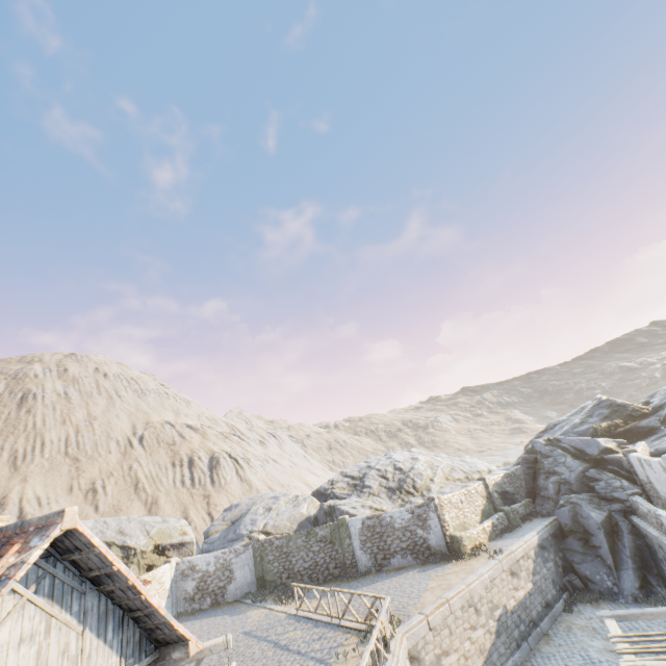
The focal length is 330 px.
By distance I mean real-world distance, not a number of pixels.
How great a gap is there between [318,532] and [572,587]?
14687mm

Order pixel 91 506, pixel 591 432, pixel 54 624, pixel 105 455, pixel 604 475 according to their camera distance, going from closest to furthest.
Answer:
pixel 54 624
pixel 604 475
pixel 591 432
pixel 91 506
pixel 105 455

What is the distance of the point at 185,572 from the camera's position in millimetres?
22297

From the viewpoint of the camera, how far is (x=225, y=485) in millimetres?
48844

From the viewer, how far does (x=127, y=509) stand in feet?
137

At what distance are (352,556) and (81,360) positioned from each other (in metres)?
85.7

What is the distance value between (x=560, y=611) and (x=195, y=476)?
151 feet

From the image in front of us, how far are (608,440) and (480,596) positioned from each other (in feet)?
50.2

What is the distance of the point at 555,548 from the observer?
19.7m

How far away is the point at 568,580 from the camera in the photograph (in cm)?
1877

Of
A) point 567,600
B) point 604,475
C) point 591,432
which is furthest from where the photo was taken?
point 591,432

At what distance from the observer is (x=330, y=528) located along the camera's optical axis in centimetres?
2148

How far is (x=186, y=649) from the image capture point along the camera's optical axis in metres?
6.85

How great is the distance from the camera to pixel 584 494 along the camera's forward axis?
2044cm

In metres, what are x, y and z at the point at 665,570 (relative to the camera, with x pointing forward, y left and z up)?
(15.48, -15.46, -11.06)

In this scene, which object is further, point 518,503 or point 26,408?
point 26,408

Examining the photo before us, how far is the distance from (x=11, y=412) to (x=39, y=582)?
69111 millimetres

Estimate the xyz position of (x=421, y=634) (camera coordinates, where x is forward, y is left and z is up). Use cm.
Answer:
(1218, -325, -1102)

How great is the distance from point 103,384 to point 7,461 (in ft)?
94.4

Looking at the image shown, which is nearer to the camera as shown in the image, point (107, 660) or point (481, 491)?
point (107, 660)

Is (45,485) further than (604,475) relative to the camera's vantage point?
Yes

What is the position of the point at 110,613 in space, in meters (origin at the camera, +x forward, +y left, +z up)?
(6.38, 4.26, -5.38)

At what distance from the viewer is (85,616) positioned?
5.98 metres
